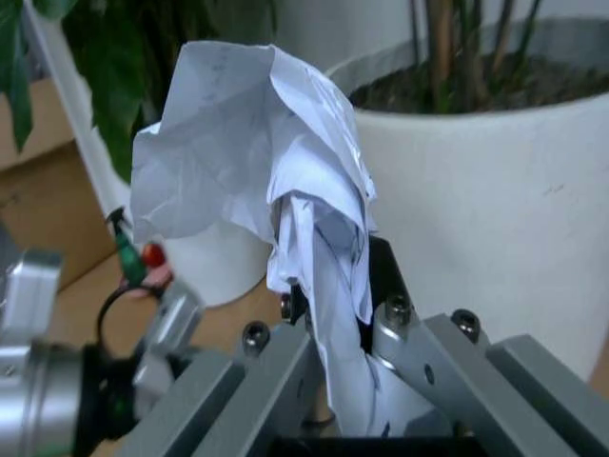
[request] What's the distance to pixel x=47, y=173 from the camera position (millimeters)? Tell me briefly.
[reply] Pixel x=47, y=173 sits about 1121 mm away.
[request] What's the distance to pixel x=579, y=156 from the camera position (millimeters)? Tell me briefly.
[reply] Pixel x=579, y=156 sits about 257 mm away.
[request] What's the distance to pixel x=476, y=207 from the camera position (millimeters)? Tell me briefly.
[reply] Pixel x=476, y=207 sits about 289 mm away.
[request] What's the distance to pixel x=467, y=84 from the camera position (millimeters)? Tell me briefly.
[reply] Pixel x=467, y=84 sits about 381 mm away.
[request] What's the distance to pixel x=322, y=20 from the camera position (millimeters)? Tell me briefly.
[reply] Pixel x=322, y=20 sits about 933 mm away.
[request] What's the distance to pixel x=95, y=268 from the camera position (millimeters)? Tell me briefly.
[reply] Pixel x=95, y=268 sits about 1314 mm away.
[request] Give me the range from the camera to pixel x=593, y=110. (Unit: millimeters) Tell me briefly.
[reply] Depth: 244 mm.
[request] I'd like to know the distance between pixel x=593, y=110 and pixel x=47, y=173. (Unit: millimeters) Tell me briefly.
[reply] Roughly 1466 mm in a straight line.
